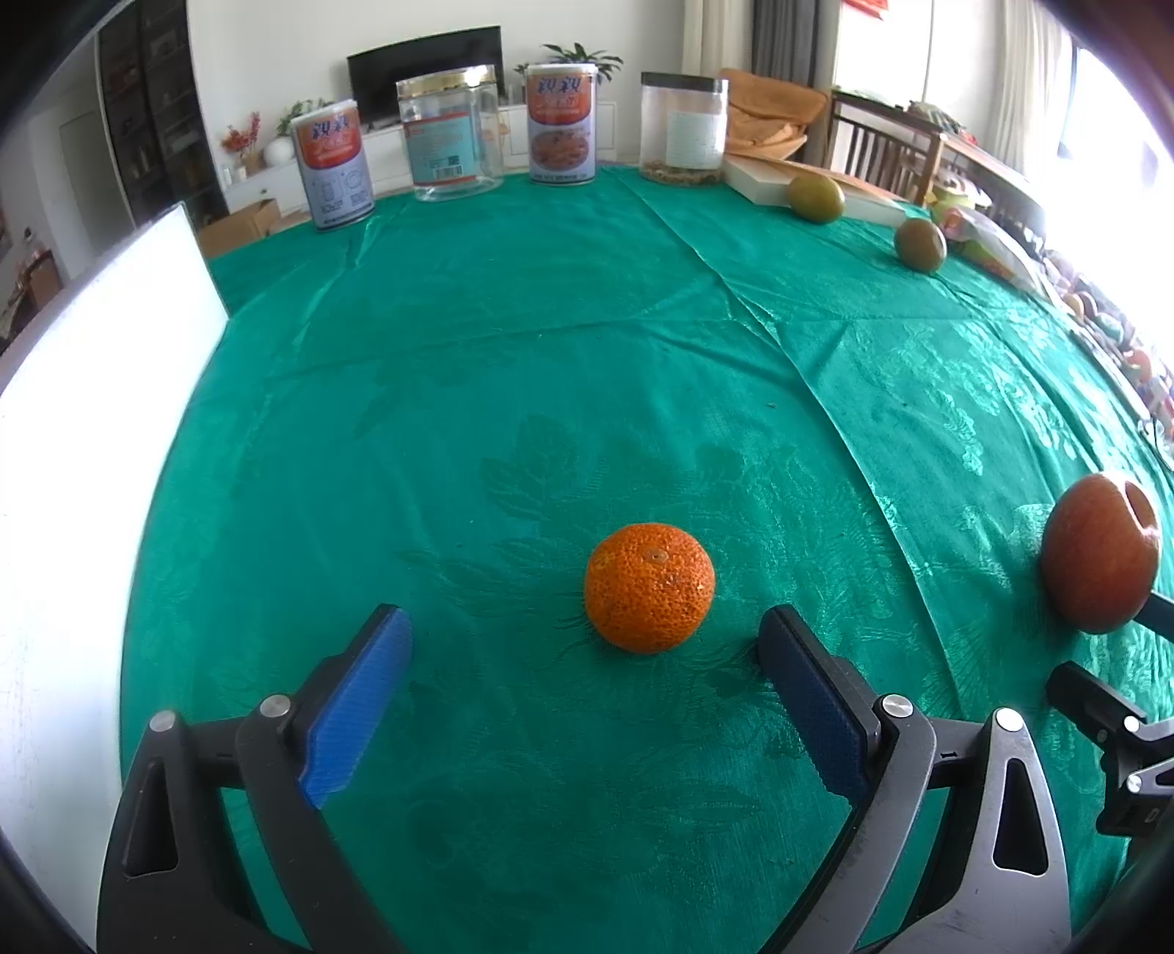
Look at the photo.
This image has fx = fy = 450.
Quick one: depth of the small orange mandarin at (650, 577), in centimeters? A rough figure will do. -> 10cm.
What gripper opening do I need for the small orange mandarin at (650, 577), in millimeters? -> 31mm.
